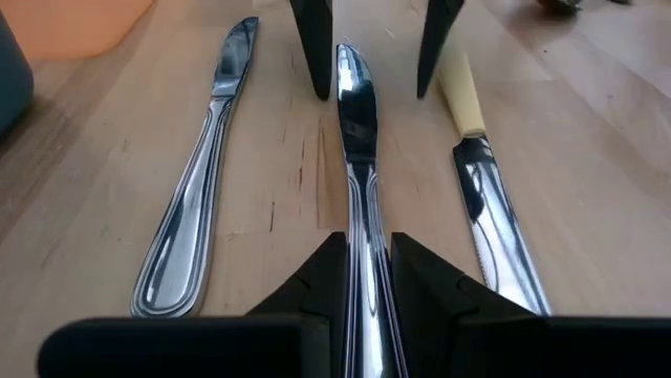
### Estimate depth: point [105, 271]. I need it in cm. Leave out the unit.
8.5

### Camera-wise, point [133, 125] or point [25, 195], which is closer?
point [25, 195]

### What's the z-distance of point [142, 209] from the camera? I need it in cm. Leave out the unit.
9.8

